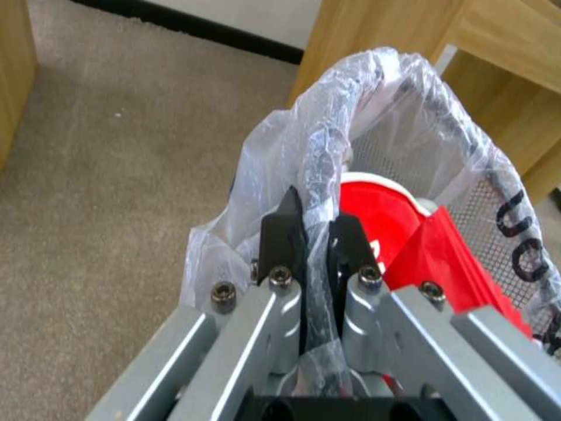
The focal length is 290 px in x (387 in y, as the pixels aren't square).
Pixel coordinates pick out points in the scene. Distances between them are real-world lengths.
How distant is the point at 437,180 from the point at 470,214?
0.033 metres

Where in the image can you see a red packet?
(461, 275)

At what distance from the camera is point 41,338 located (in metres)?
0.399

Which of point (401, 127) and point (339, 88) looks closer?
point (339, 88)

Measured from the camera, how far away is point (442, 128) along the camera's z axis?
20.1 cm

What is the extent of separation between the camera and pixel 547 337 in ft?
0.622

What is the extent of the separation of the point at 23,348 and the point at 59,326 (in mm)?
42

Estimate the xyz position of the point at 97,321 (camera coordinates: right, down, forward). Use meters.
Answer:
(-0.281, 0.126, 0.434)

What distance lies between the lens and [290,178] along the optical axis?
144mm

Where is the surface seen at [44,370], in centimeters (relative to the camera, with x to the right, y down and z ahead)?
(-32.1, 16.2, 38.3)

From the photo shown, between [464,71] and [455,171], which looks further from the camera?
[464,71]

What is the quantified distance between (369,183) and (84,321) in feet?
1.490

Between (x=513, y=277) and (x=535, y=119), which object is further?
(x=535, y=119)

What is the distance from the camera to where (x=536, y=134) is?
1.357 ft

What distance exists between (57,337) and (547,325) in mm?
550

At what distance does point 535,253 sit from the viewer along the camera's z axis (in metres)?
0.203

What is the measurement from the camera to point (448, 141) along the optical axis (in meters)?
0.206

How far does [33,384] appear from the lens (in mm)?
373
